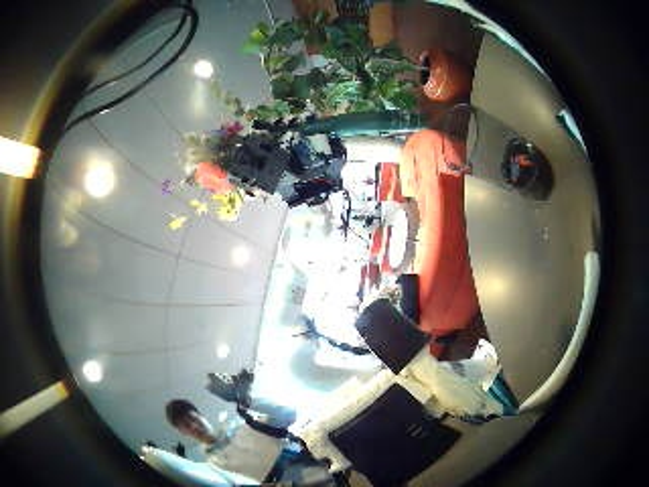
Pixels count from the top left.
Input: How far back from the lens is pixel [426, 266]?
Output: ~0.89 m.
Input: How far back from the lens is pixel [244, 224]?
Output: ~2.25 m.
Input: How far back from the lens is pixel [347, 143]?
Output: ~2.57 m.
Input: How far back from the lens is pixel [240, 234]?
Output: ~2.17 m.
Input: How far back from the lens is pixel [455, 179]?
Output: ~0.72 m.
Input: How far back from the lens is pixel [388, 151]?
Output: ~2.41 m.
Input: From this vantage point, how far off is pixel [191, 242]?
Output: ~1.38 m.
Input: Using depth, how far is pixel [426, 266] from pixel [455, 179]?
Output: ~0.60 m.
